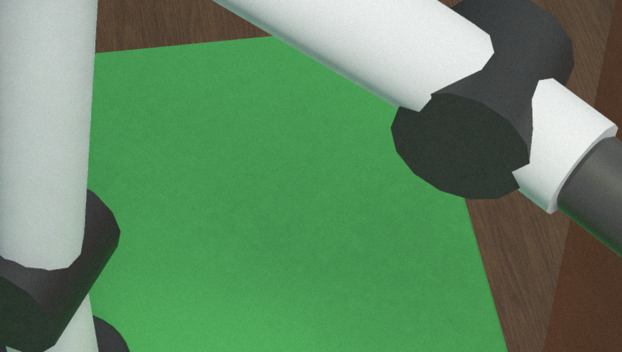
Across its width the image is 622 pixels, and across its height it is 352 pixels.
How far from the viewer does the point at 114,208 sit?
1219 mm

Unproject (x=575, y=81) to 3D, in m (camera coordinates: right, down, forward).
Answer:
(0.426, -0.153, 2.454)

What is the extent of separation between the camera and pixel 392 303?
3.796 feet

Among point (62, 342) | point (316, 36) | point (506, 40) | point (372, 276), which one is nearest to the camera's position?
point (316, 36)

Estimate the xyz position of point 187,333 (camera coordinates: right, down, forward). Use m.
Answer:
(-0.092, 0.118, 1.138)

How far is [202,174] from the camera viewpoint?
1.243 metres

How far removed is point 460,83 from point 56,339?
1.054 feet

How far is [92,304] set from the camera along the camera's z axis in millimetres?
1155

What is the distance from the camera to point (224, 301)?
45.60 inches

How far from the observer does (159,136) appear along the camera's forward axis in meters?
1.272

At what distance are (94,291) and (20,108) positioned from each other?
0.366m

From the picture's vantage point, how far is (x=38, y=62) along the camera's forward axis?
79.1 centimetres

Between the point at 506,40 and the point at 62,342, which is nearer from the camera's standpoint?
the point at 506,40

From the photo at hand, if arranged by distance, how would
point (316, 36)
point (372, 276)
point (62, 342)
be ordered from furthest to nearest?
point (372, 276)
point (62, 342)
point (316, 36)

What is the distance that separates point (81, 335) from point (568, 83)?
156.1 cm

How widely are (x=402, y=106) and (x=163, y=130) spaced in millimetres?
480

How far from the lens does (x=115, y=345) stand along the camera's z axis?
3.570 ft

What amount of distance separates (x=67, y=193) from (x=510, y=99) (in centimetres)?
26.7

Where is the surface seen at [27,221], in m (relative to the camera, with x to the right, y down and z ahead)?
(-0.168, 0.027, 0.899)

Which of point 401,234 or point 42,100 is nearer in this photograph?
point 42,100

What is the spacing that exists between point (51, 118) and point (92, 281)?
0.189 meters

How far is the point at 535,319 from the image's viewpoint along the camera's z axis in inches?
84.19
